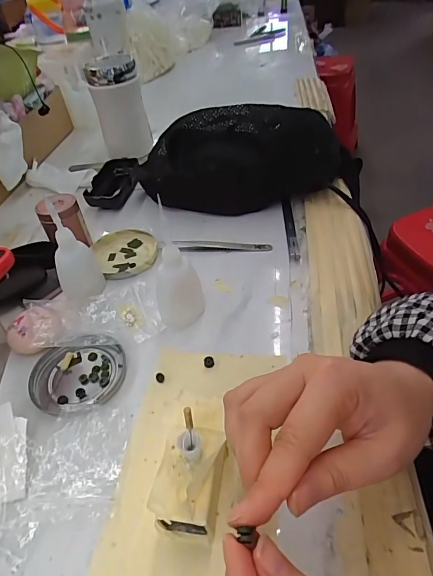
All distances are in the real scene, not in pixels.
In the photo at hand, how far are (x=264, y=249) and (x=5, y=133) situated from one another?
403 mm

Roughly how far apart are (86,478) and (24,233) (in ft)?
1.17

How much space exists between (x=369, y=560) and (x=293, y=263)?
0.26 m

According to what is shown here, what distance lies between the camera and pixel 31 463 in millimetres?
272

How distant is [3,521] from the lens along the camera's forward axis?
0.831ft

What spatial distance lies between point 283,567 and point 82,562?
14.3cm

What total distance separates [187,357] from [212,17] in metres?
1.28

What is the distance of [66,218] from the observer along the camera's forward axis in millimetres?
429

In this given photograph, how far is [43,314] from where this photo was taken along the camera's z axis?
1.194ft

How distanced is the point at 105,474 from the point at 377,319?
0.755 feet

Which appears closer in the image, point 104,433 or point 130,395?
point 104,433

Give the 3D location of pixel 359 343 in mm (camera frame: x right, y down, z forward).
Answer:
(107, 42, 294)

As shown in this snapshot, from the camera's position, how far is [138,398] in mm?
315

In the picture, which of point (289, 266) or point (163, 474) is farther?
point (289, 266)

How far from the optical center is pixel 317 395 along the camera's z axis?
0.19 meters

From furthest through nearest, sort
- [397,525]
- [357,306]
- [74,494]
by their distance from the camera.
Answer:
[357,306]
[74,494]
[397,525]

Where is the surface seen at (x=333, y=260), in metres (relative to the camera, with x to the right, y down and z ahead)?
(0.121, -0.029, 0.408)

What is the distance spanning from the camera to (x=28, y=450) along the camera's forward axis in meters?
0.28

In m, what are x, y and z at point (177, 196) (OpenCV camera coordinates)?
(-0.048, -0.112, 0.481)

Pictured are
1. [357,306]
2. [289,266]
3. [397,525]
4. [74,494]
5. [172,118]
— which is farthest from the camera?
[172,118]

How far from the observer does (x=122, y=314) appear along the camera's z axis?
1.254 ft

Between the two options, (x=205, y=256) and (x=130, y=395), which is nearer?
(x=130, y=395)

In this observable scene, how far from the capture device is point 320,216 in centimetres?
46.1
